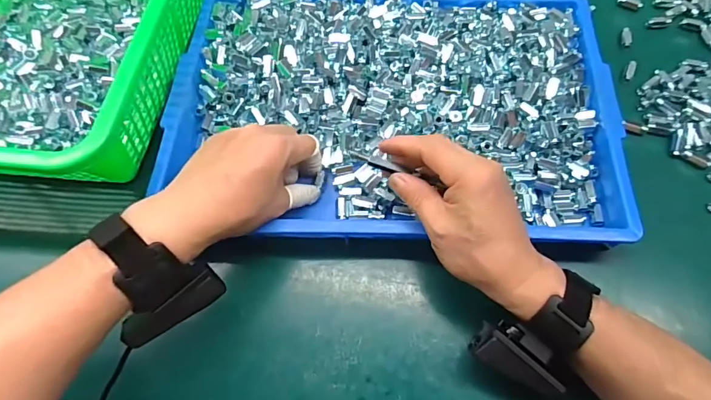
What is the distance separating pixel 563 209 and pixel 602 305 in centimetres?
13.1

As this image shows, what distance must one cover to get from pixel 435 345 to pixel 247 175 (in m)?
0.21

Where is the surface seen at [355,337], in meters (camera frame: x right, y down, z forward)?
(0.002, 0.116, 0.389)

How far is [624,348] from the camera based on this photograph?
0.29m

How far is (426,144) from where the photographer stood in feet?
1.10

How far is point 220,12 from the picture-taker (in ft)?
1.61

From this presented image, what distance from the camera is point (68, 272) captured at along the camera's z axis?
0.29 meters

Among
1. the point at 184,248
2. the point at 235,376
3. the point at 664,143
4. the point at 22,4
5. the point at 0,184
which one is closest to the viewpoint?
the point at 184,248

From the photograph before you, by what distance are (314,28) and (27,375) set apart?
14.18 inches

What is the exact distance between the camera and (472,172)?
0.31 meters

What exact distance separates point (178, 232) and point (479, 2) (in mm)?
391

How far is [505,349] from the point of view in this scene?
326 millimetres

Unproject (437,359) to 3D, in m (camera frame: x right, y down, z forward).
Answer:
(0.069, 0.132, 0.377)

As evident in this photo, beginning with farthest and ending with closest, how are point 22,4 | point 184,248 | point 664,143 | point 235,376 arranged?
1. point 22,4
2. point 664,143
3. point 235,376
4. point 184,248

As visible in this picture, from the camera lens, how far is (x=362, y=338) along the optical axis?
0.39m

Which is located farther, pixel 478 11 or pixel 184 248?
pixel 478 11

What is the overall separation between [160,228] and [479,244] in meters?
0.21

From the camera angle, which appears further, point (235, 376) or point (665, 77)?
point (665, 77)

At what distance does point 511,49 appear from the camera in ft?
1.44

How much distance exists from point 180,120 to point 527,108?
1.097ft

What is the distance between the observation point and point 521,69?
43.1 centimetres

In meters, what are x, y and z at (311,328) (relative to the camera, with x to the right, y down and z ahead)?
(-0.035, 0.109, 0.395)

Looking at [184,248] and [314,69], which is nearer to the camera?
[184,248]
